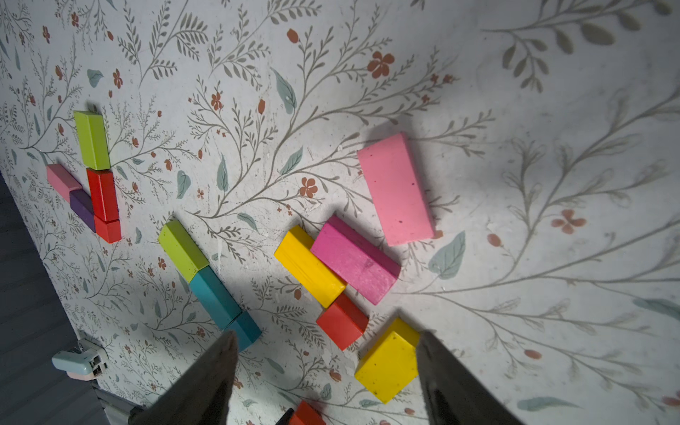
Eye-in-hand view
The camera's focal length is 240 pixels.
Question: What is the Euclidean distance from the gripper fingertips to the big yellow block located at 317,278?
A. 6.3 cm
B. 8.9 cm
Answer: B.

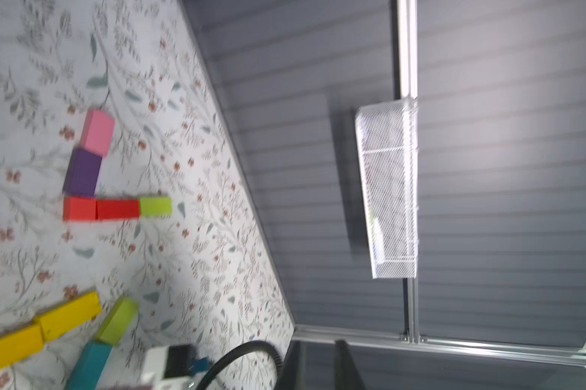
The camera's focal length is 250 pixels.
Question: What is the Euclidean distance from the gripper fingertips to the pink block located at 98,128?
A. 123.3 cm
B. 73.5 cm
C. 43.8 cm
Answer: C.

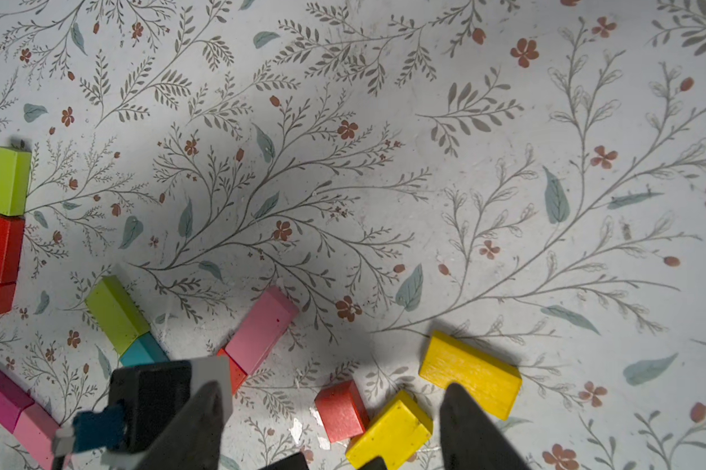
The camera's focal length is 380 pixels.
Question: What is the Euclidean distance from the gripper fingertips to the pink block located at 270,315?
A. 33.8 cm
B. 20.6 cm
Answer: B.

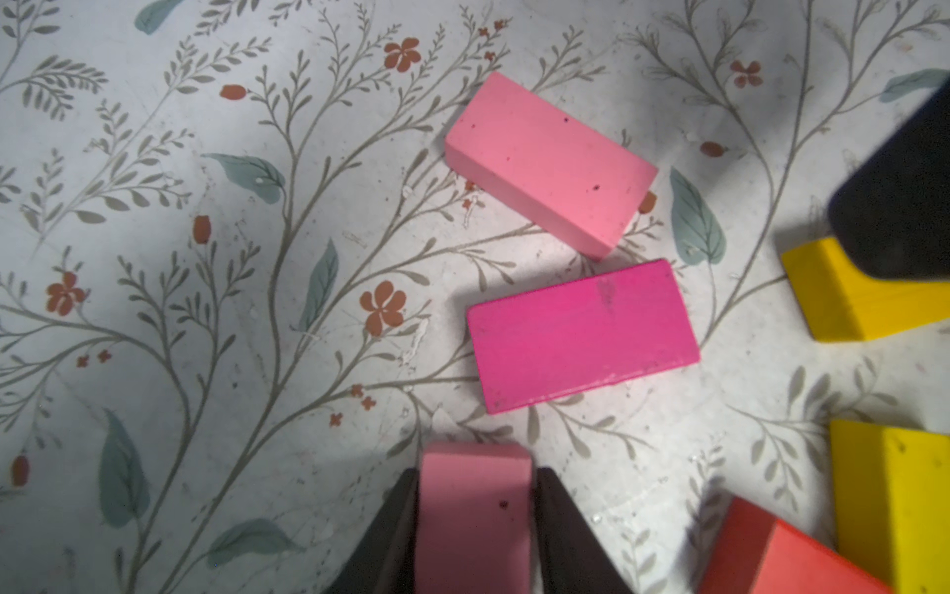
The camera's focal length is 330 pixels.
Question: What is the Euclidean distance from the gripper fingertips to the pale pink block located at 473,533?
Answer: 1.3 cm.

